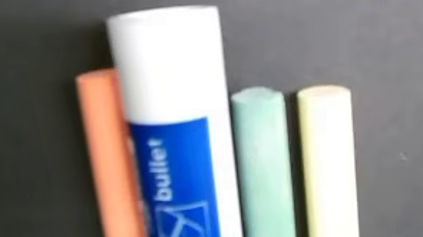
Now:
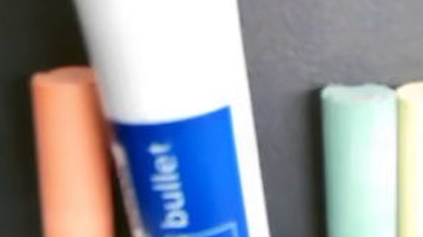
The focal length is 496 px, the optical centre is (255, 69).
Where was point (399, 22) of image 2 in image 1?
[309, 41]
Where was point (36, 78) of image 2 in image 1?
moved
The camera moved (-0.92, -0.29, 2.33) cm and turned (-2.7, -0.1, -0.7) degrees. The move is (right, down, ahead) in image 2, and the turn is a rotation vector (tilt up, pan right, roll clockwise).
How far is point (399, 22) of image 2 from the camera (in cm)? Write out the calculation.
Match in image 1: (309, 41)
Lens distortion: small
With the camera's turn undone = (309, 41) rotated by (2.7, 0.1, 0.7) degrees = (311, 18)
Disparity in x = 311 - 399 = -88 px
Pixels from centre = 311 - 255 = 56 px
Depth = (focal length · move right - pixels from centre · move ahead) / disparity = (496 · (-0.92) - 56 · 2.33) / (-88) = (-456.32 - 130.48) / (-88) = -586.8 / (-88) = 6.7 cm
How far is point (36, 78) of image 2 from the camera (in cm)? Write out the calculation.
Match in image 1: it moved, so can't triangulate
Estimated depth ≈ 6.3 cm
